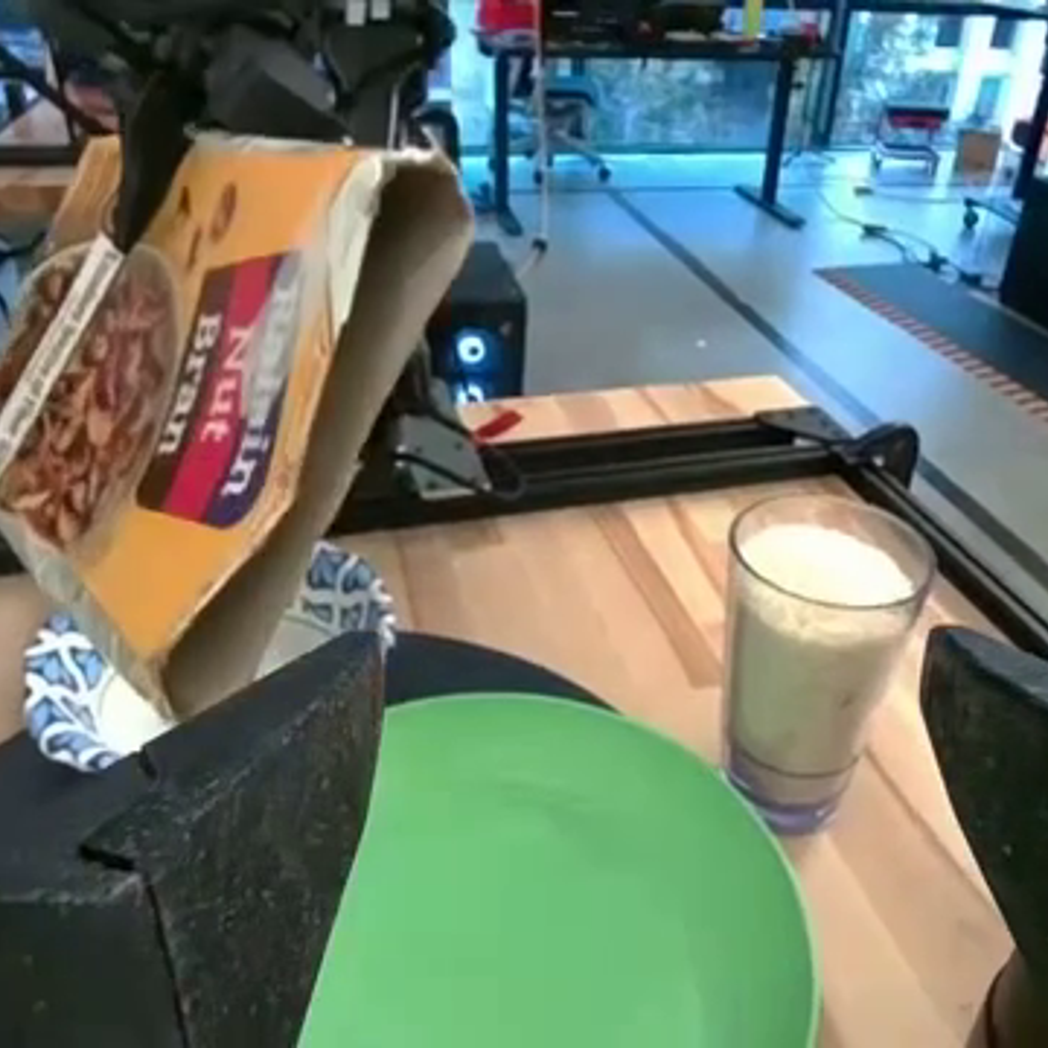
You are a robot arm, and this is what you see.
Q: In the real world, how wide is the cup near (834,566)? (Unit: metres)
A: About 0.070m.
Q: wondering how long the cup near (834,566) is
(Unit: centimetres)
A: I'd put the cup near (834,566) at 15.3cm.
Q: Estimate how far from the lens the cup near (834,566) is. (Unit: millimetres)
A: I'd say 407mm.
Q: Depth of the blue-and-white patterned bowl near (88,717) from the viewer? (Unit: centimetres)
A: Close to 46.7cm.
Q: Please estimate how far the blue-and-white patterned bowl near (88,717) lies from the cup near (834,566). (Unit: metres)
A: It comes to 0.367m.
